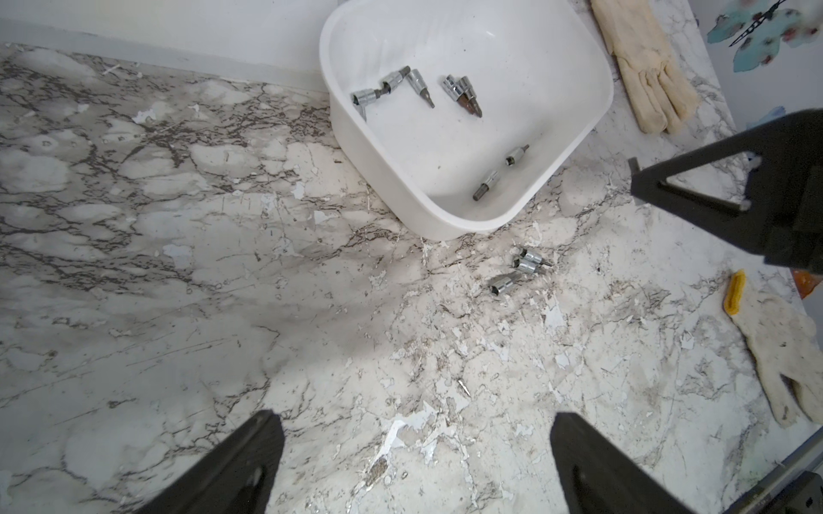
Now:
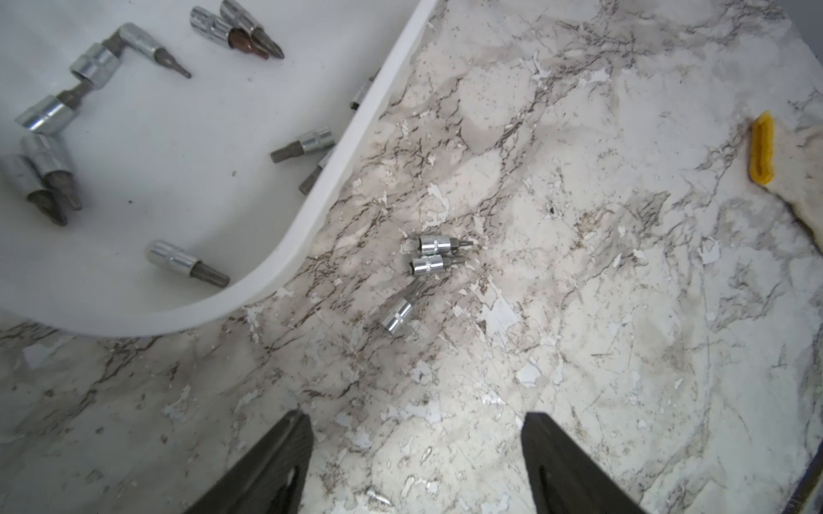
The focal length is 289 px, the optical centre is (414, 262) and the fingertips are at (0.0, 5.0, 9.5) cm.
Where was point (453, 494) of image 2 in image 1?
[503, 409]
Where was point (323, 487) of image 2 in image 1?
[436, 365]
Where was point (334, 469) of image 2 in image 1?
[444, 357]
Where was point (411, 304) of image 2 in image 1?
[511, 284]
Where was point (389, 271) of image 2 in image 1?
[501, 260]
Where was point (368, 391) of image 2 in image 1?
[473, 322]
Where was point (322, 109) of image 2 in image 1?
[491, 153]
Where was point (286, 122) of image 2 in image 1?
[471, 152]
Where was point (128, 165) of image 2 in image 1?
[390, 139]
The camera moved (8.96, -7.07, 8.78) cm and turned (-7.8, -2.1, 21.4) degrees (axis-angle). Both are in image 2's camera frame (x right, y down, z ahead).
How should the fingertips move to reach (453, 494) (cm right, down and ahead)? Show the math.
Same point in image 1: (503, 409)
Lens distortion: small
Corrected for the turn = (503, 409) rotated by (7.8, 2.1, -21.4) degrees = (549, 323)
Shift in y = 323 − 494 = -171 px
Pixels from centre = 323 − 262 = 61 px
Depth = (focal length × move down − pixels from centre × move ahead) ÷ shift = (289 × (-7.07) − 61 × 8.78) ÷ (-171) = (-2043.23 − 535.58) ÷ (-171) = -2578.81 ÷ (-171) = 15.1 cm
Right of the camera ≈ 2.0 cm
Down from the camera ≈ 11.4 cm
From the fingertips = (right, down, depth) − fingertips = (2.0, 11.4, 15.1) − (0.0, 5.0, 9.5) = (2.0, 6.4, 5.6) cm
If I closed now, would that point be between the fingertips? no
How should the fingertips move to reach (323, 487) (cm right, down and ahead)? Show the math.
Same point in image 1: (436, 365)
Lens distortion: small
Corrected for the turn = (436, 365) rotated by (7.8, 2.1, -21.4) degrees = (473, 307)
Shift in y = 307 − 487 = -180 px
Pixels from centre = 307 − 262 = 45 px
Depth = (focal length × move down − pixels from centre × move ahead) ÷ shift = (289 × (-7.07) − 45 × 8.78) ÷ (-180) = (-2043.23 − 395.1) ÷ (-180) = -2438.33 ÷ (-180) = 13.5 cm
Right of the camera ≈ -4.3 cm
Down from the camera ≈ 9.9 cm
From the fingertips = (right, down, depth) − fingertips = (-4.3, 9.9, 13.5) − (0.0, 5.0, 9.5) = (-4.3, 4.9, 4.0) cm
If I closed now, would that point be between the fingertips? no
